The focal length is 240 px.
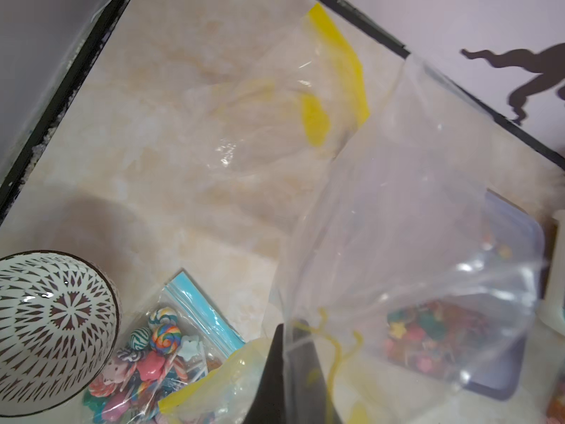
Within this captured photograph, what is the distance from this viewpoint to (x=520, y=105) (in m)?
0.38

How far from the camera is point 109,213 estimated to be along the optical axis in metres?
0.25

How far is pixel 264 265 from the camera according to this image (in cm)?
28.1

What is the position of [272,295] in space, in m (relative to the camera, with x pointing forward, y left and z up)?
(0.282, 0.012, -0.091)

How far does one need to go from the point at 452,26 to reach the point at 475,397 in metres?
0.49

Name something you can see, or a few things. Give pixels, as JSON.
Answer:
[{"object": "ziploc bag", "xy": [405, 220]}]

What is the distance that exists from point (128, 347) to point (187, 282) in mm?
76

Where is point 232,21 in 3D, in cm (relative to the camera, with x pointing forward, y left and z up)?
(28.7, 6.1, 21.9)

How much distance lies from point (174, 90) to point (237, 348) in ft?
0.92

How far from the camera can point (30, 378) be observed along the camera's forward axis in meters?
0.20

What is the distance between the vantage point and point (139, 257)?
0.835 ft

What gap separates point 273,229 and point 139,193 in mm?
150

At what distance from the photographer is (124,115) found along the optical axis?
257 mm

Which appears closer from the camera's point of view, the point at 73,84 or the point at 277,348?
the point at 277,348

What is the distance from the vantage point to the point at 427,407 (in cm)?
32.5

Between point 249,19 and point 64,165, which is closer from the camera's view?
point 64,165

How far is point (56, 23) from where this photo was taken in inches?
9.59
